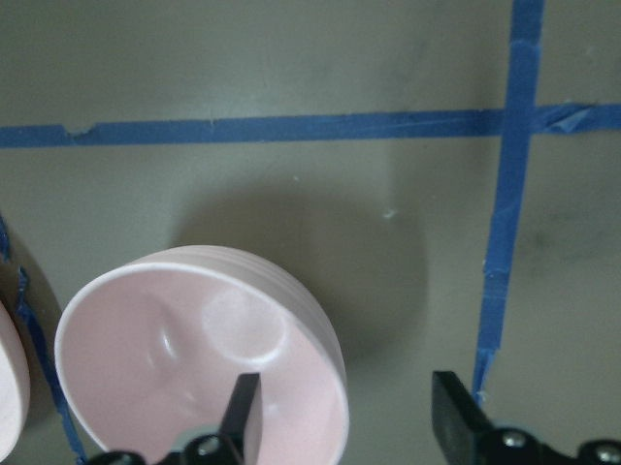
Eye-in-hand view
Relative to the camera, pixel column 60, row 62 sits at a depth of 7.4 in.
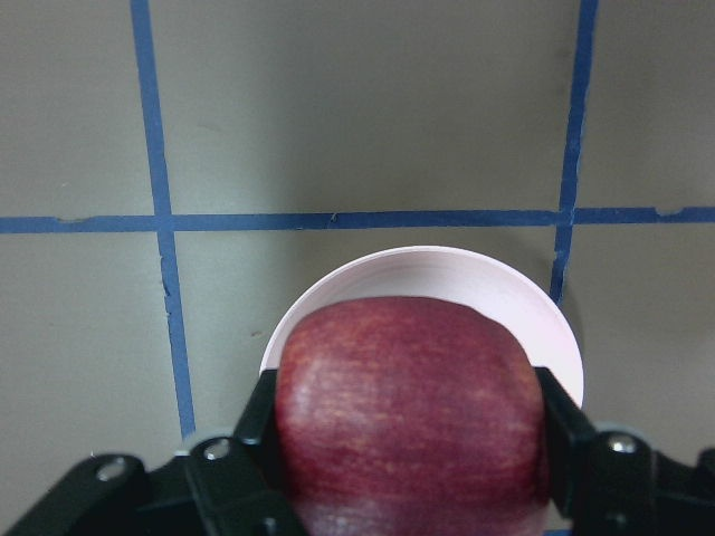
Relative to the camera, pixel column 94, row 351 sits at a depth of 13.1 in.
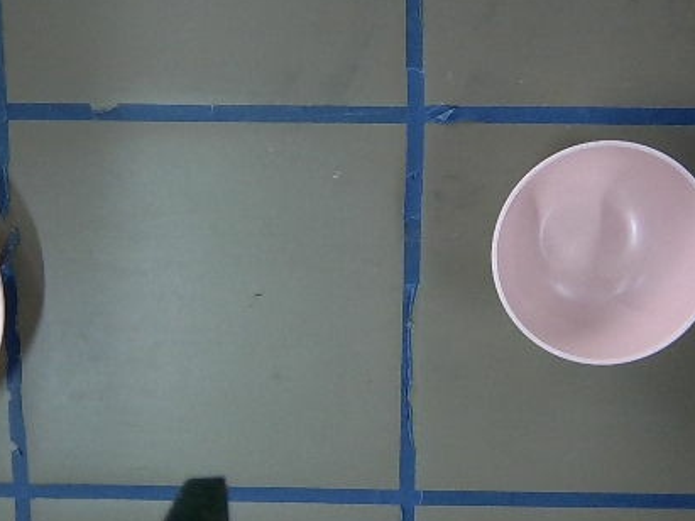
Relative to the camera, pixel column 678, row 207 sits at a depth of 16.2 in.
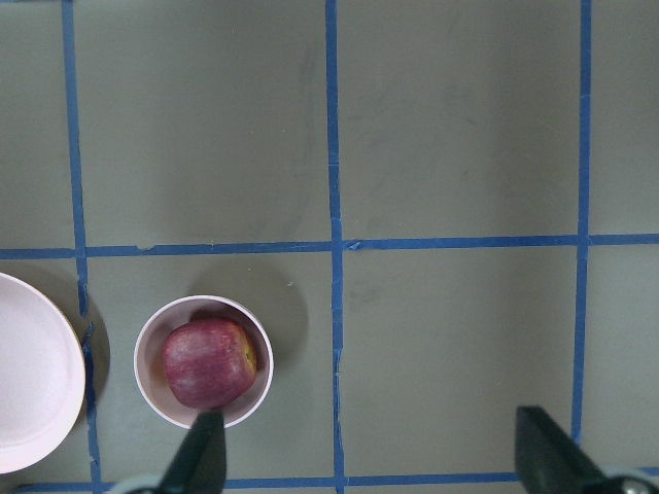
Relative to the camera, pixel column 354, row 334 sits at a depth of 18.2 in.
